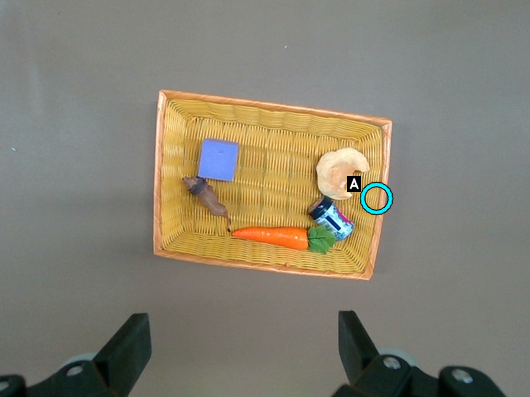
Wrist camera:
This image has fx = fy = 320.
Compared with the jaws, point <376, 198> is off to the right.
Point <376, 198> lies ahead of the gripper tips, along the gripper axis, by 0.40 m.
